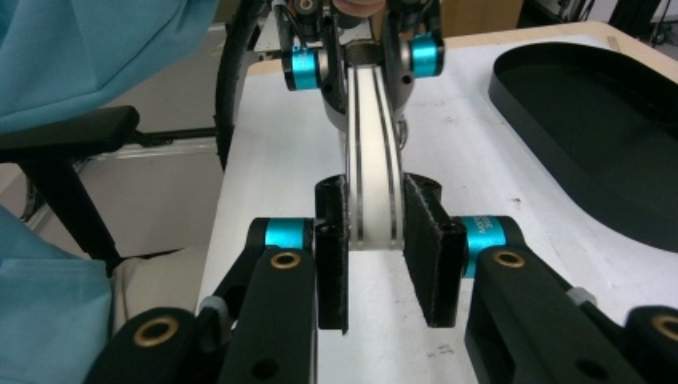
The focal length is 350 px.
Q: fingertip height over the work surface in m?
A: 0.139
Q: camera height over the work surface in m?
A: 0.222
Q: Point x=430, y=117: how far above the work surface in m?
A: 0.000
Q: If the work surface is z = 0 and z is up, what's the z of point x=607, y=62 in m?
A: 0.022
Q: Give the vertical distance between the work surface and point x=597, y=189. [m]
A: 0.025
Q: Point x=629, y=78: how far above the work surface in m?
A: 0.017
